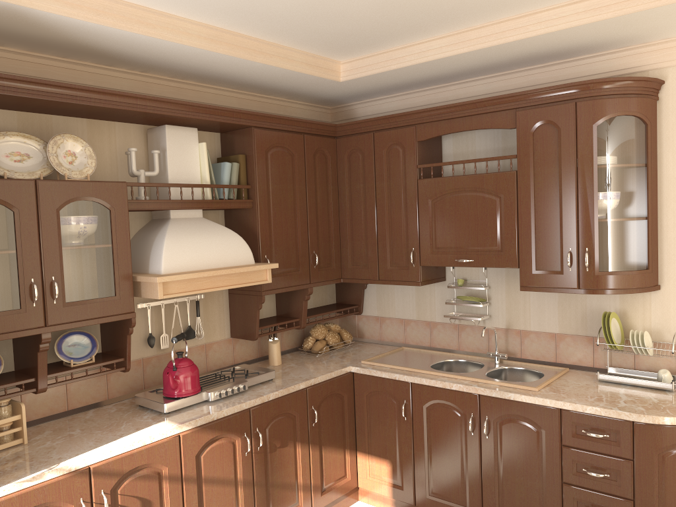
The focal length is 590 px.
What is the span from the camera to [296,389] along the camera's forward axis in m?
3.12

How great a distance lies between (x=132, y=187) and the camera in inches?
108

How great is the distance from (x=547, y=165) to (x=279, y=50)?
1478 mm

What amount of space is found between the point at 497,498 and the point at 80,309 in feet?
7.14

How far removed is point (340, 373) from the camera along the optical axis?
3.40 meters

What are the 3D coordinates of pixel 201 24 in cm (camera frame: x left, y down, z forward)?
(61, -102, 260)

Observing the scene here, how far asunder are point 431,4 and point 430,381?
185 cm

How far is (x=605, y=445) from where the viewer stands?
2563 mm

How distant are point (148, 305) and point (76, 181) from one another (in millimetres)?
819

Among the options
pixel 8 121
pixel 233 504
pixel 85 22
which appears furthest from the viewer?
pixel 233 504

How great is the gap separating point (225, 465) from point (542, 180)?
2086mm

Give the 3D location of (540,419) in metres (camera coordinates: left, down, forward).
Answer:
(-0.95, 0.78, 2.75)

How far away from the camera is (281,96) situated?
147 inches

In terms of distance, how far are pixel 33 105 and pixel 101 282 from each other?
801 millimetres

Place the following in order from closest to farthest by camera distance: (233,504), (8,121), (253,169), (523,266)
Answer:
(8,121)
(233,504)
(523,266)
(253,169)

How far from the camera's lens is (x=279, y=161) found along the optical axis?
11.2 feet

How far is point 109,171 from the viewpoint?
2.92 meters

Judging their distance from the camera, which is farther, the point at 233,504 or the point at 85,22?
the point at 233,504

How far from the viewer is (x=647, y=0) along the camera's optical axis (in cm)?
235

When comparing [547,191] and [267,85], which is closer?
[547,191]

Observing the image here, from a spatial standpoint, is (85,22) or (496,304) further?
(496,304)

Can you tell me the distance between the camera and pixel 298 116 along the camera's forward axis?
393 cm

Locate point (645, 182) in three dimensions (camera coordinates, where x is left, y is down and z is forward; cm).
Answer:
(-148, -34, 282)
